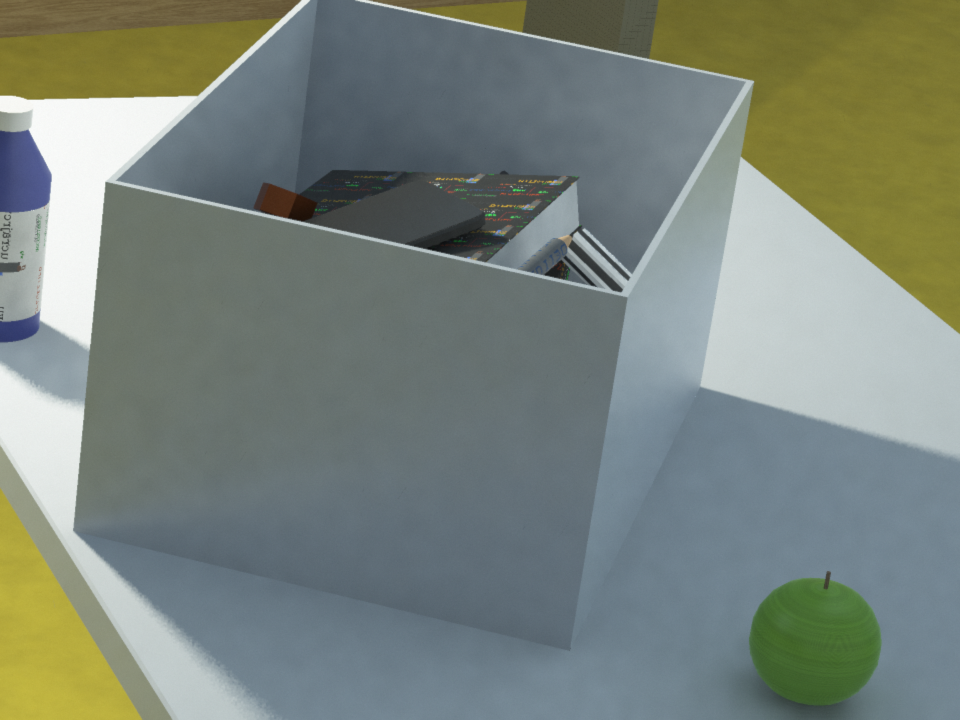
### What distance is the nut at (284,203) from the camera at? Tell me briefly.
Approximately 1.99 meters.

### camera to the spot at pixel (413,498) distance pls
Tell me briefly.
Roughly 1.86 meters from the viewpoint.

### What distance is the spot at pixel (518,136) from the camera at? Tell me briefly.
Its depth is about 2.19 meters.

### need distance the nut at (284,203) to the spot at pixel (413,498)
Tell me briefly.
About 0.23 meters, straight-line.

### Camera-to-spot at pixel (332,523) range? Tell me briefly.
Roughly 1.88 meters from the viewpoint.

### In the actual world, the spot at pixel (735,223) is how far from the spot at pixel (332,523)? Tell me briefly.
0.72 meters or so.

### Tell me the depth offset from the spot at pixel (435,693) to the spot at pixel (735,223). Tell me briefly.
Looks like 0.71 meters.

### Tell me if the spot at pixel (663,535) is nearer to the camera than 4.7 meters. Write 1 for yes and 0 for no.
1

